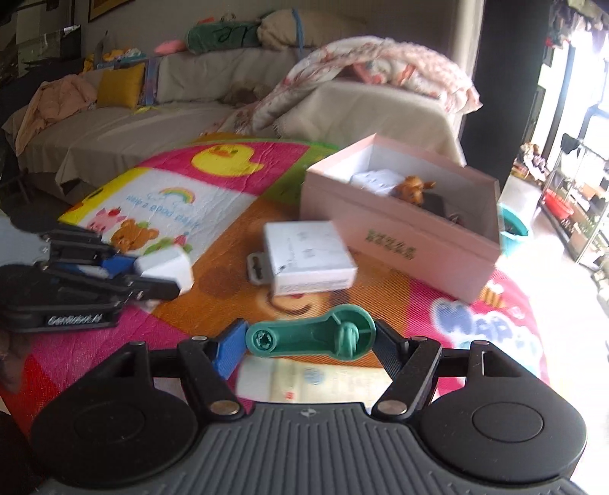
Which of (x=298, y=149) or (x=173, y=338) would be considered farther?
(x=298, y=149)

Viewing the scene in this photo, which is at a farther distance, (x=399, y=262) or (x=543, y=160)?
(x=543, y=160)

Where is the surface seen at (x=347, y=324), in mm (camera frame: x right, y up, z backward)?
(17, -29, -120)

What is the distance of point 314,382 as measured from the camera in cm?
17.7

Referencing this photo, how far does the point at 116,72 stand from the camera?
3.679ft

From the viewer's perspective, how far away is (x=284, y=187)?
37.3 cm

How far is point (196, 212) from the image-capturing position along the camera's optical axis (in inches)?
12.34

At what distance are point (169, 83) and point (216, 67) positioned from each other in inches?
12.70

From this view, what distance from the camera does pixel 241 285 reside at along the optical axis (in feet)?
0.780

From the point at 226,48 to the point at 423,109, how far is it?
1.046 m

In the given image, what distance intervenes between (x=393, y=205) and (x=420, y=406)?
7.87 inches

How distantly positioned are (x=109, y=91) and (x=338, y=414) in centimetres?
192.1

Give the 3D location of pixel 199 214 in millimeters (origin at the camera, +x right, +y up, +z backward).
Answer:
(-126, 50, -311)

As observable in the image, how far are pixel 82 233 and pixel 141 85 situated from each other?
154.7 centimetres

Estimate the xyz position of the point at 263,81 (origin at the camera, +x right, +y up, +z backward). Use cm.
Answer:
(-19.2, 75.4, -104.0)

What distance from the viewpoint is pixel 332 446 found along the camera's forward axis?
0.150 ft

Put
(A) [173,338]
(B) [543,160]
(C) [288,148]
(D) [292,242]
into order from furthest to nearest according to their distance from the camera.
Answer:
(B) [543,160]
(C) [288,148]
(D) [292,242]
(A) [173,338]

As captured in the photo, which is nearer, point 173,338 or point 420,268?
point 173,338

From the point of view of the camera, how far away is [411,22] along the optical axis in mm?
770

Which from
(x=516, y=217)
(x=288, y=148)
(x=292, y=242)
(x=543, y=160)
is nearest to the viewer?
(x=292, y=242)

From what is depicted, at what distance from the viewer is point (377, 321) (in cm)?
12.1

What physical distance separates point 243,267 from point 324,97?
383mm

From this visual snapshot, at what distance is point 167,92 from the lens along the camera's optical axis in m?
1.183
